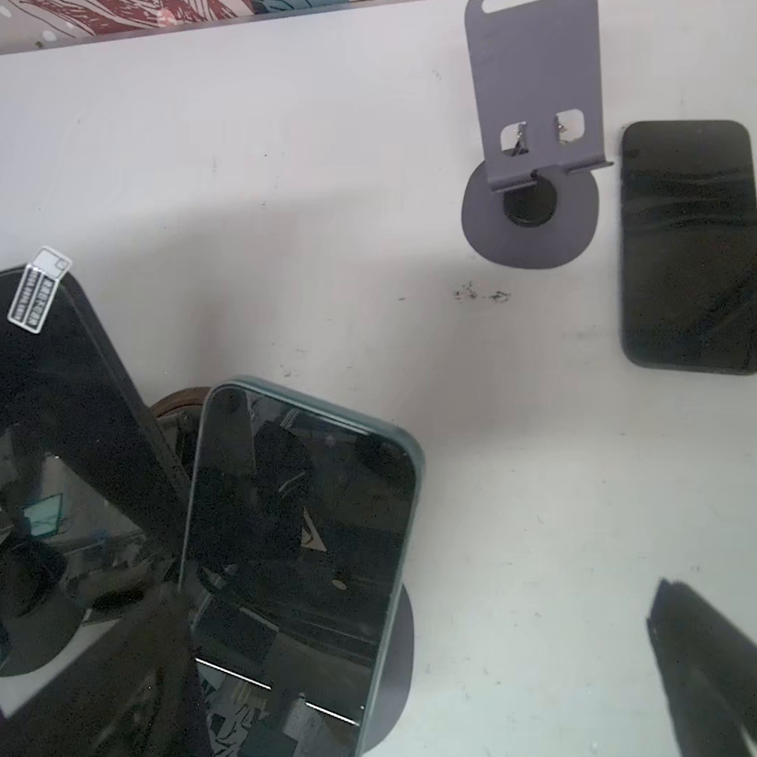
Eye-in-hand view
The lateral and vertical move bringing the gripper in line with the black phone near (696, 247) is 155 mm to the right and 8 mm up.
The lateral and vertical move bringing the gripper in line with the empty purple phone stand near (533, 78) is 54 mm to the right and 87 mm up.
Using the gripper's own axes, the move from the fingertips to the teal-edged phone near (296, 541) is 37 mm to the left, 29 mm down and 41 mm forward.
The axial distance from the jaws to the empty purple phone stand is 188 mm.
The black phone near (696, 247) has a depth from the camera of 267 mm.
